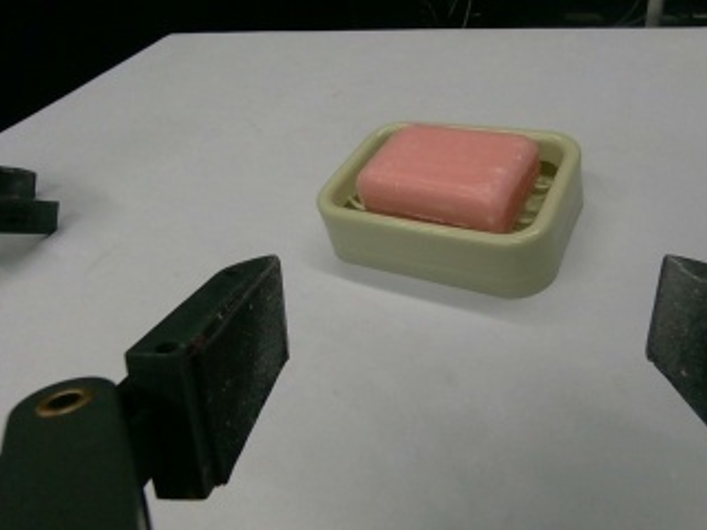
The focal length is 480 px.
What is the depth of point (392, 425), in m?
0.188
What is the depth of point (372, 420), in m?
0.191
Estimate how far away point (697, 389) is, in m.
0.086
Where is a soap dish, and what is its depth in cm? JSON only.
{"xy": [496, 263], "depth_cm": 20.5}
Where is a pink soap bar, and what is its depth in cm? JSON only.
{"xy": [449, 175], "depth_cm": 21.6}
